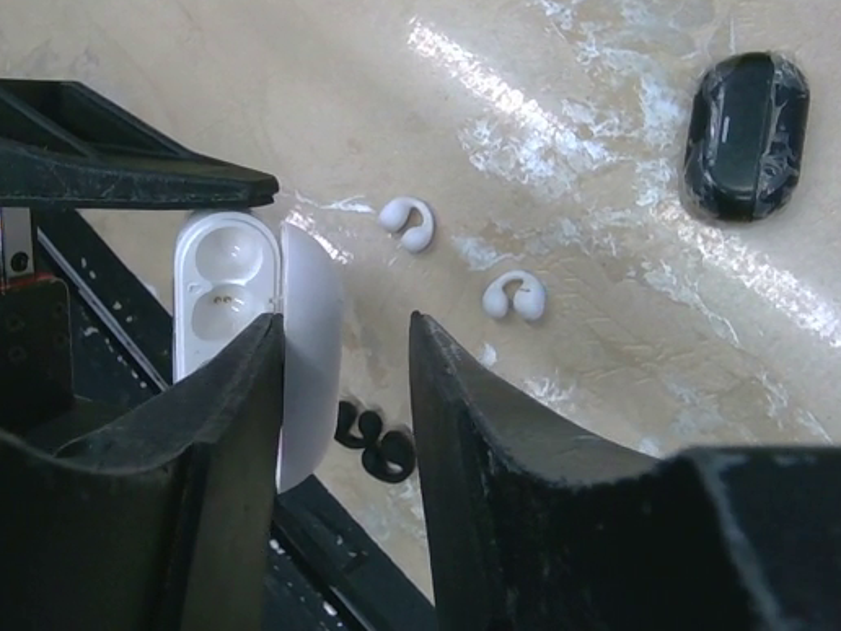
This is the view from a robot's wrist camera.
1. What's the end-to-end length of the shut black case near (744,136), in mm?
About 65 mm, I think.
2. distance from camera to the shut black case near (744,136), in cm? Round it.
Around 24 cm.
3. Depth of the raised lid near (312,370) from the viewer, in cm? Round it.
It's about 14 cm away.
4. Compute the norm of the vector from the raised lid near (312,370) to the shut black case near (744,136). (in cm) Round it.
approx 20 cm
